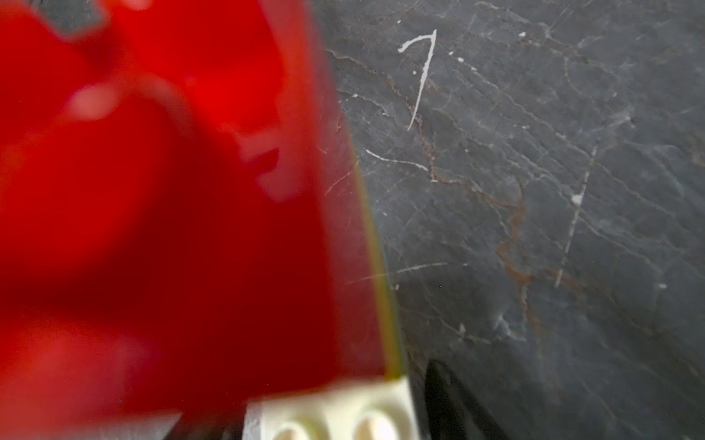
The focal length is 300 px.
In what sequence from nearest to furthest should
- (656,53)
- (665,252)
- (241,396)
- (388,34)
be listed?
(241,396), (665,252), (656,53), (388,34)

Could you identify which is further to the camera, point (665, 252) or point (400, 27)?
point (400, 27)

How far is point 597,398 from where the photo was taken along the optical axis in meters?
0.101

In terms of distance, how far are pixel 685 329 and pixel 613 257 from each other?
26mm

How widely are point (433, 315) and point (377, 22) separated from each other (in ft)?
0.548

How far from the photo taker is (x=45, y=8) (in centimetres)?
31.2

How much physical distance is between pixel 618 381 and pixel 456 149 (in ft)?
0.311

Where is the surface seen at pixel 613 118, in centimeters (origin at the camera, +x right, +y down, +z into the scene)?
(11.3, -4.2, 13.4)

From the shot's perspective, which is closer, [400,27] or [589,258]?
[589,258]

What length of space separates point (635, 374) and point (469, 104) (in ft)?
0.376

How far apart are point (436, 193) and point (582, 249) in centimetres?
5.6

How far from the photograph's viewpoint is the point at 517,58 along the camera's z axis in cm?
15.6

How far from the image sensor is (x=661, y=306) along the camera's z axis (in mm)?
107

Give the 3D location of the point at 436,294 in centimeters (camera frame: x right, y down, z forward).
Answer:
(3.2, 2.6, 12.1)

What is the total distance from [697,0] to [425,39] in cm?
12.6

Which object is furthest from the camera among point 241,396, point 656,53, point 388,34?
point 388,34

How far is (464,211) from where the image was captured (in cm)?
13.1

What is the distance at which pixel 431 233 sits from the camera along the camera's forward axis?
0.427 feet

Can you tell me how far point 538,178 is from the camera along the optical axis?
0.130 m

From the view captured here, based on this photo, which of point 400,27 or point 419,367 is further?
point 400,27

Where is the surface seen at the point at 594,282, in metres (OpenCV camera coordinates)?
(0.086, 0.020, 0.113)

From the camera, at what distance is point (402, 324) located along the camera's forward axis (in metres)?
0.119

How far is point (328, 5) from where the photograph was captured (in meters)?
0.204
